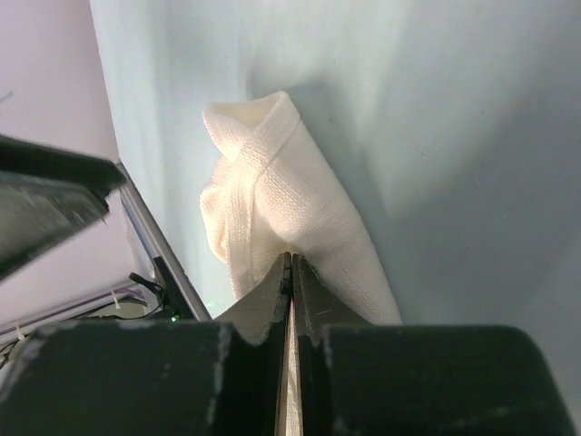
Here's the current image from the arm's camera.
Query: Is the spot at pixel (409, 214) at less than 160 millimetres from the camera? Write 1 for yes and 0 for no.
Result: 1
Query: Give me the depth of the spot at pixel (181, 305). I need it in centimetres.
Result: 39.0 centimetres
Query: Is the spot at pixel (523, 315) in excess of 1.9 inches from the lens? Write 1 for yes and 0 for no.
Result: 1
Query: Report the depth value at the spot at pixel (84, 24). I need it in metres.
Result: 0.425 metres
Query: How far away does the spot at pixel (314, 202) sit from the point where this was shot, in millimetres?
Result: 128 millimetres
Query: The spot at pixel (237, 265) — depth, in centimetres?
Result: 15.2 centimetres
